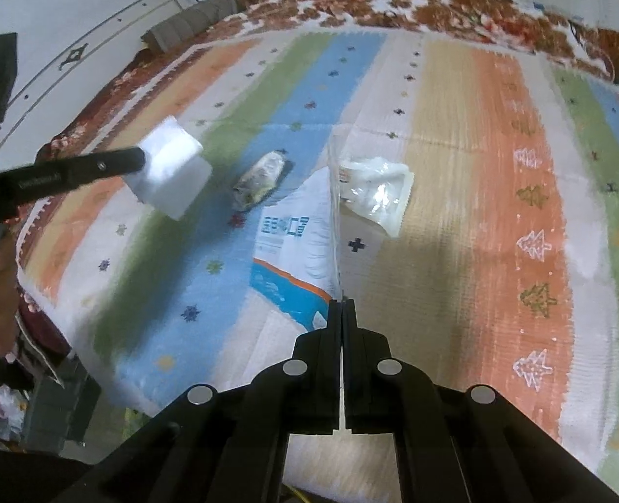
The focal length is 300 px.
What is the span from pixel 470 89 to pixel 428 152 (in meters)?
0.202

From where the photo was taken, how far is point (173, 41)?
831 mm

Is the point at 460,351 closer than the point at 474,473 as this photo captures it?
No

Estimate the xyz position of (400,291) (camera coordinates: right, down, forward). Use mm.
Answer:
(82, 37, 264)

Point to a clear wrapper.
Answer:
(376, 192)

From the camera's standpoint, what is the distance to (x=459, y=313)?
0.793ft

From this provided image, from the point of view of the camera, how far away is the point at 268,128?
433mm

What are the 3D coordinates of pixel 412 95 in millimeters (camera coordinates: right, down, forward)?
(160, -247, 414)

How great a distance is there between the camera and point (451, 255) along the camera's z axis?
272 mm

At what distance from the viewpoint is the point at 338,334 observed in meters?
0.097

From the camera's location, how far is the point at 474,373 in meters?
0.211

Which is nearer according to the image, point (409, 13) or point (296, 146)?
point (296, 146)

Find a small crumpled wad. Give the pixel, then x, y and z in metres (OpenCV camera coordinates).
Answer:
(260, 182), at (-0.058, -0.080, 0.344)

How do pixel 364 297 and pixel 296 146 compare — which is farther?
pixel 296 146

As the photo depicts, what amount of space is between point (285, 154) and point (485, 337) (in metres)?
0.325

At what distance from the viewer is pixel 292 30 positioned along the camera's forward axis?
26.58 inches

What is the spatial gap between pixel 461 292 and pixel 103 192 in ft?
1.893

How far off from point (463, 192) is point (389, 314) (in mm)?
167

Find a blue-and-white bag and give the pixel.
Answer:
[300,245]

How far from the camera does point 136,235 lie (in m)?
0.375
